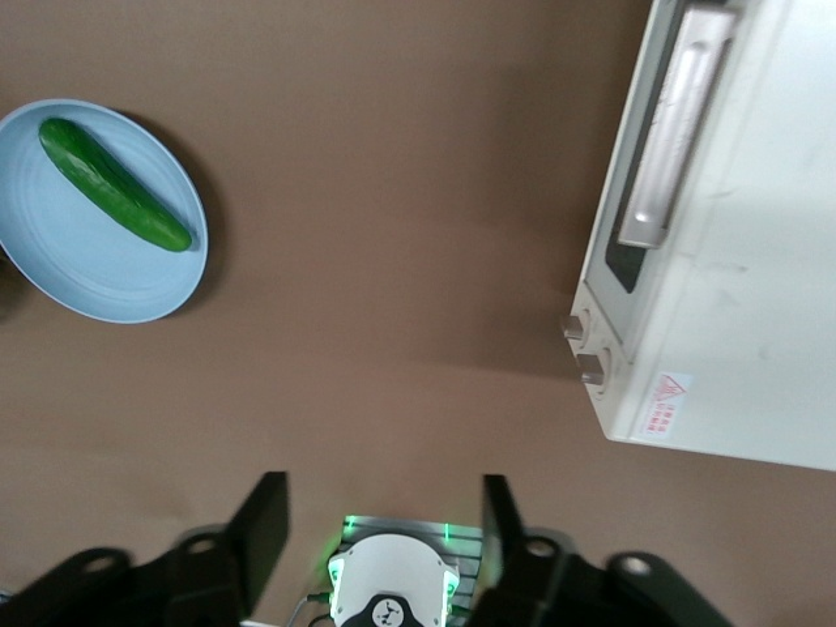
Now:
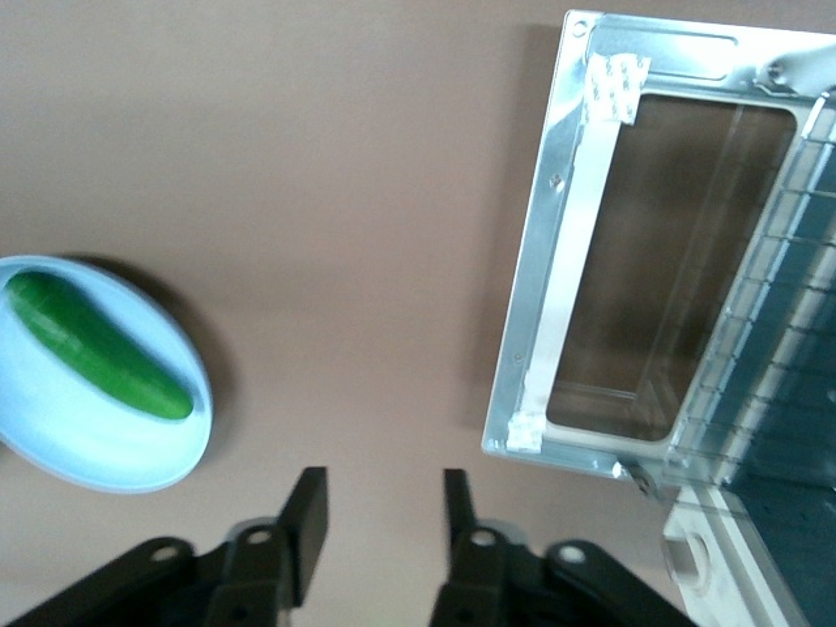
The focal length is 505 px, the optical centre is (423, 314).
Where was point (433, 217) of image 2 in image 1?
[384, 70]
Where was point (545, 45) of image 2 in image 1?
out of view
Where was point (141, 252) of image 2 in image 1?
[152, 104]
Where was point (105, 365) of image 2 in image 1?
[120, 195]
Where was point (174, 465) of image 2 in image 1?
[172, 299]
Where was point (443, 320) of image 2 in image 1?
[394, 159]
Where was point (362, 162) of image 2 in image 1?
[331, 24]
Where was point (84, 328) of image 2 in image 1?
[103, 165]
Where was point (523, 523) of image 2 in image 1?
[461, 347]
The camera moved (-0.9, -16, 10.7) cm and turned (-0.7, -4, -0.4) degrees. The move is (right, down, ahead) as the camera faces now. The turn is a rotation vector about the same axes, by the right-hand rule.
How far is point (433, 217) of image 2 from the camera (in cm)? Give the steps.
Match in image 1: (384, 70)
Lens distortion: small
Corrected for the turn = (384, 70) rotated by (0.7, 4, 0.4) degrees = (421, 63)
Disparity in y = 63 - 217 = -154 px
Pixels from centre = 63 - 314 = -251 px
Depth = (focal length * move down - pixels from centre * move ahead) / disparity = (505 * (-16) - (-251) * 10.7) / (-154) = (-8080 - (-2685.7)) / (-154) = -5394.3 / (-154) = 35.0 cm
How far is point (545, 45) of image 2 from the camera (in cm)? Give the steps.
Match in image 1: out of view, so can't triangulate
Depth: about 29.1 cm
